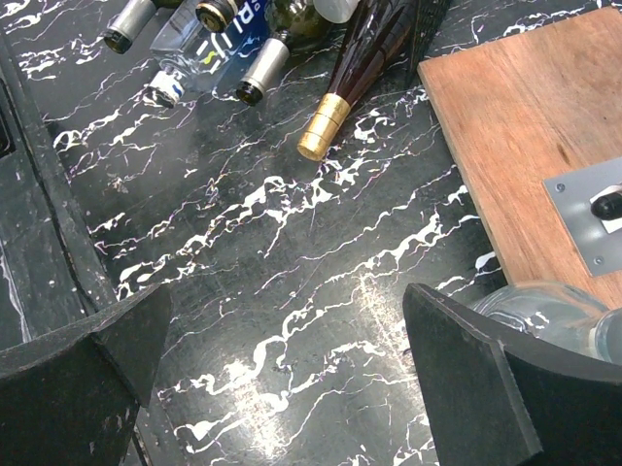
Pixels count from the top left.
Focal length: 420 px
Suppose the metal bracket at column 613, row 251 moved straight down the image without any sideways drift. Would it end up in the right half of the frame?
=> Yes
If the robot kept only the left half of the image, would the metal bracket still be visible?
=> No
